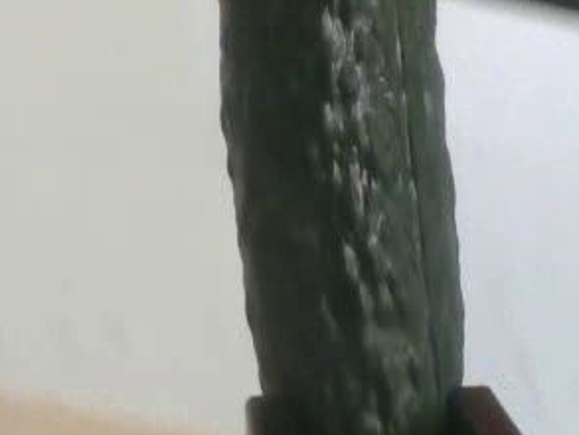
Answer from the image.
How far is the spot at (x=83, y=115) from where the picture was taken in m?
0.47

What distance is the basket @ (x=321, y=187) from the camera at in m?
not in frame

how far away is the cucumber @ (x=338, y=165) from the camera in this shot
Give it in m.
0.16

